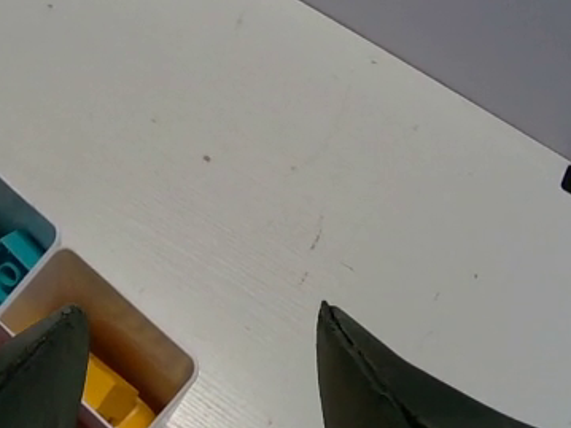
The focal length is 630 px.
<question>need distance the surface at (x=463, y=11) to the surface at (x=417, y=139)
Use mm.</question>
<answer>Somewhere around 114 millimeters.</answer>
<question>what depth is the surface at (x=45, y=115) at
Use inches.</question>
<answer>I'd estimate 20 inches.</answer>
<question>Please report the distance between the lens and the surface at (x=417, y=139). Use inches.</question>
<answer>That's 23 inches.</answer>
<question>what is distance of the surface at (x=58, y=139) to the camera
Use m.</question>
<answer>It's about 0.49 meters away.</answer>
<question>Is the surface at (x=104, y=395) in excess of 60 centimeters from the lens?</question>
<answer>No.</answer>
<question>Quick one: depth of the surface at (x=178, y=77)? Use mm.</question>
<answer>550 millimeters from the camera.</answer>
